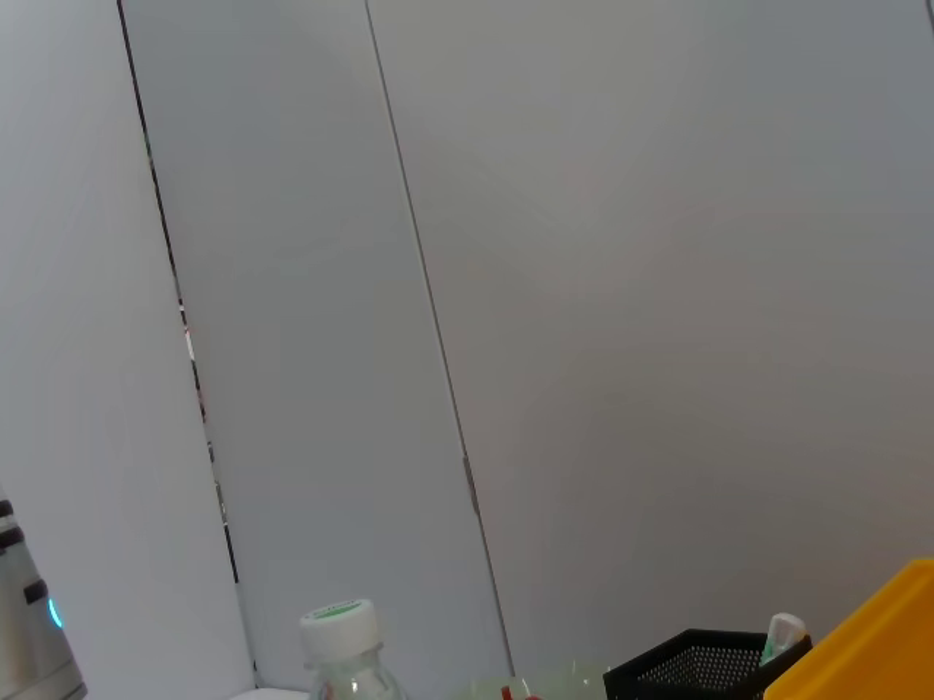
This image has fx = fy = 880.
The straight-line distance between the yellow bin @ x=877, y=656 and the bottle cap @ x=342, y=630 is 9.0 inches.
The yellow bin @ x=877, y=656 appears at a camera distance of 15.1 inches.
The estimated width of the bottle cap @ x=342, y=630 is 1.2 inches.
